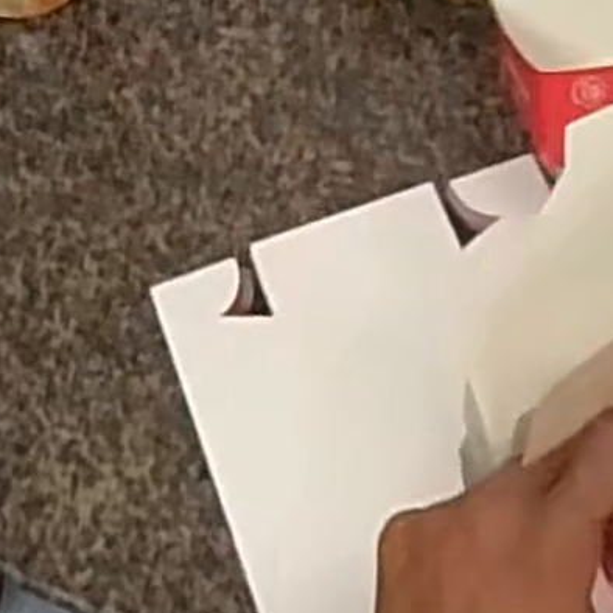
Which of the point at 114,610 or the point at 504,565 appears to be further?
the point at 114,610

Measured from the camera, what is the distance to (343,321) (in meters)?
0.639

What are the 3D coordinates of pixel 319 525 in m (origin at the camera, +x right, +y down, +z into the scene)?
(0.006, 0.108, 0.613)

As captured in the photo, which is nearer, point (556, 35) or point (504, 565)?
point (504, 565)

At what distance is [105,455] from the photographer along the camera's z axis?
25.77 inches

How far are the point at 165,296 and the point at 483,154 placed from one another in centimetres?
21.1

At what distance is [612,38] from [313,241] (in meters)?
0.221

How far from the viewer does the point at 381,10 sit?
28.02 inches

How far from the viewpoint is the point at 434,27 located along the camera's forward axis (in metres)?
0.715

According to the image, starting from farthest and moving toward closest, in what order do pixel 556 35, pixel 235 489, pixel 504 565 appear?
pixel 556 35 → pixel 235 489 → pixel 504 565

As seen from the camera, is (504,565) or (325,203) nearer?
(504,565)

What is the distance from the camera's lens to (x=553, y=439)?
42.1cm

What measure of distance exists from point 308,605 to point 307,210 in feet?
0.718

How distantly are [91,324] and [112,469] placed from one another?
0.080 metres

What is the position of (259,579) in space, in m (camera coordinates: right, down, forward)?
(-0.024, 0.133, 0.604)

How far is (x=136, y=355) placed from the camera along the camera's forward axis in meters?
0.664

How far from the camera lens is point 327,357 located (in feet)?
2.089

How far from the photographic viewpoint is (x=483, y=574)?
0.420m

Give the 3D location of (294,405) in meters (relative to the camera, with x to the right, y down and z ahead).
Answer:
(-0.007, 0.051, 0.632)

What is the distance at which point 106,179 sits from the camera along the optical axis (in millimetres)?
688

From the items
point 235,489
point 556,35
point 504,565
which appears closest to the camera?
point 504,565

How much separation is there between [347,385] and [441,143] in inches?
6.44

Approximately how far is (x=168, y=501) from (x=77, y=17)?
300 millimetres
